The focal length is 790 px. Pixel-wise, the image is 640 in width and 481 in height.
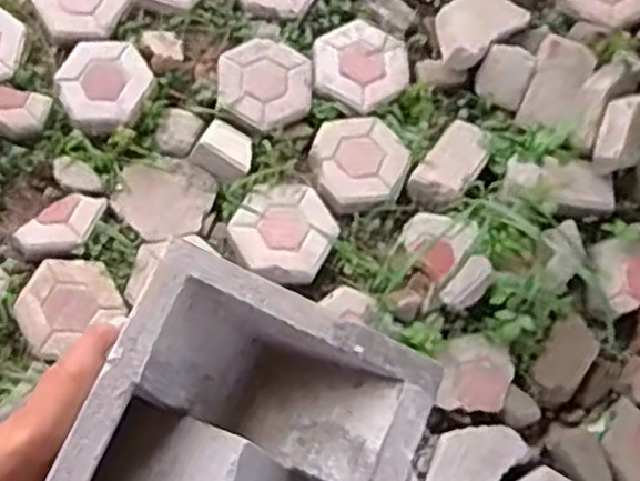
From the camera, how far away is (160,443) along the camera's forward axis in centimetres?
52.3

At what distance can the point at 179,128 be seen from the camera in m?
1.647

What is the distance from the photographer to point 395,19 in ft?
5.913

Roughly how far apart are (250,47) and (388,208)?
1.526 feet

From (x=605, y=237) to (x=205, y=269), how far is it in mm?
1336

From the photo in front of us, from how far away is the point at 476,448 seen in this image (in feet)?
5.028

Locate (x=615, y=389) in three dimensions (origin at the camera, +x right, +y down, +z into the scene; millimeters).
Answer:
(540, 283, 1655)

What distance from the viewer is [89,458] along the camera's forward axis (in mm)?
471

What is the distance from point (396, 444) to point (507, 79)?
1.369m

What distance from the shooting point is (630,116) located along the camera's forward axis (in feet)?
5.502

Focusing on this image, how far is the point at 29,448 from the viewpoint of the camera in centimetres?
47.4

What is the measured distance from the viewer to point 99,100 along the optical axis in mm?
1611

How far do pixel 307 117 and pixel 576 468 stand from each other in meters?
0.845

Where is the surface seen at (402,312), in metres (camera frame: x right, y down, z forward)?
(0.145, 0.140, 1.596)

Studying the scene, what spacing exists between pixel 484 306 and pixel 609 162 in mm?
387

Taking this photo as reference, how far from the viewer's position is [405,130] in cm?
171.5

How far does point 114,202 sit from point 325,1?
662mm

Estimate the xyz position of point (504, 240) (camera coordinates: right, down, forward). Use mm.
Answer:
(328, 0, 1585)
